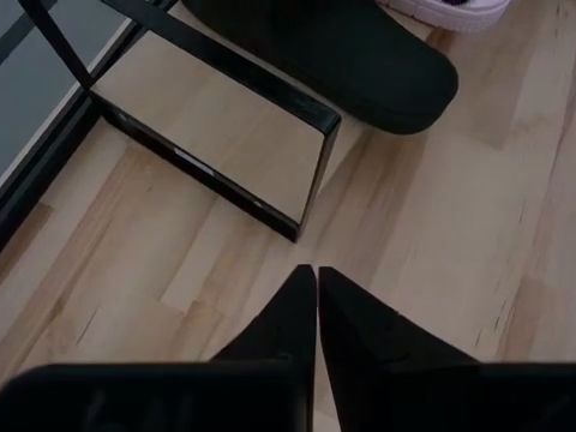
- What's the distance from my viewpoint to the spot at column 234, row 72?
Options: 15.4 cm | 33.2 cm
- 15.4 cm
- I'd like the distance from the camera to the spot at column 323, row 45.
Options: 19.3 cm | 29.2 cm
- 29.2 cm
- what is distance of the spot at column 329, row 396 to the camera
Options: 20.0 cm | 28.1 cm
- 28.1 cm
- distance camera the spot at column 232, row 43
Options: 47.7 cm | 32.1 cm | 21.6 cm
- 32.1 cm
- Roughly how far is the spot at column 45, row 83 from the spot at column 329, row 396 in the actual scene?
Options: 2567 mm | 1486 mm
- 1486 mm
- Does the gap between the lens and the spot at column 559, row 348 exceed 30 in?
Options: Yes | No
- No
